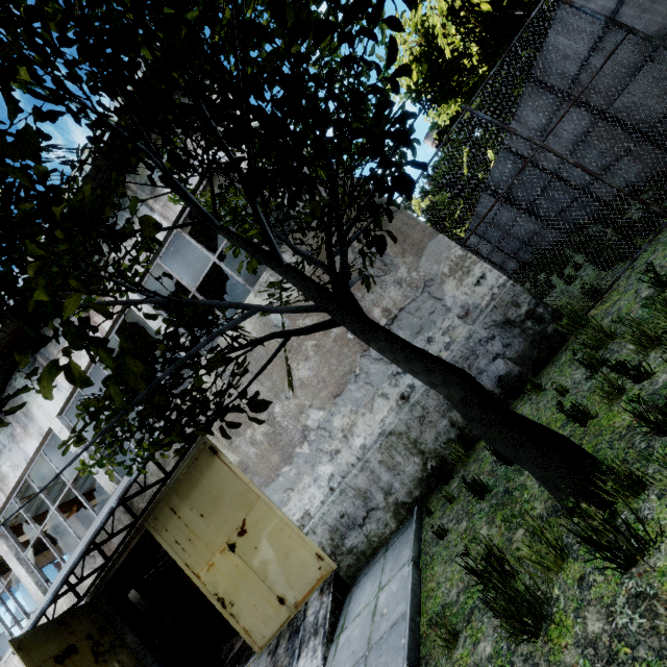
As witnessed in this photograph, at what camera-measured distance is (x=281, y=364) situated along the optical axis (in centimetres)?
708

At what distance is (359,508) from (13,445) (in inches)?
383

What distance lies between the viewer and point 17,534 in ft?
37.2

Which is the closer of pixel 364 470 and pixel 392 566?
pixel 392 566

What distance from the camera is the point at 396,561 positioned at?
5.50 m

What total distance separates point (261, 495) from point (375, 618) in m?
3.32

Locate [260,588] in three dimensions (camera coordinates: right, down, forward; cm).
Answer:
(-159, 550, 720)

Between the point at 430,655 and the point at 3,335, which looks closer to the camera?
the point at 430,655

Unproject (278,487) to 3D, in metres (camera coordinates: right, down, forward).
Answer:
(-1.17, 3.28, 7.11)

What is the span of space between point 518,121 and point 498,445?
32.6ft

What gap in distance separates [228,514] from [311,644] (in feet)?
9.46

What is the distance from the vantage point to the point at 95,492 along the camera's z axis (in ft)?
46.4

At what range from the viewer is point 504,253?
18.5 meters

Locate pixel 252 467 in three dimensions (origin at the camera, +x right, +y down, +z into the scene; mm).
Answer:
(-1760, 2918, 7266)

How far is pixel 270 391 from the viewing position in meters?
7.15

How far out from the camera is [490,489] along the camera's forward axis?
14.3 ft

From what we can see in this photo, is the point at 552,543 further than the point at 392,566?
No

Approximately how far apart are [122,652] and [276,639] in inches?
161

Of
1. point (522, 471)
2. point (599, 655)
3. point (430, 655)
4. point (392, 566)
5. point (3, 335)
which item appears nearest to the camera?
point (599, 655)

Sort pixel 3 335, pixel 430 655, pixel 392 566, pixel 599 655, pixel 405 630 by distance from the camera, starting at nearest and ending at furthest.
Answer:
pixel 599 655 → pixel 430 655 → pixel 405 630 → pixel 392 566 → pixel 3 335

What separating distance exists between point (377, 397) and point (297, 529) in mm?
3299

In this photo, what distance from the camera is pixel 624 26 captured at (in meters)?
5.59

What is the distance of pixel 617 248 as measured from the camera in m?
5.98
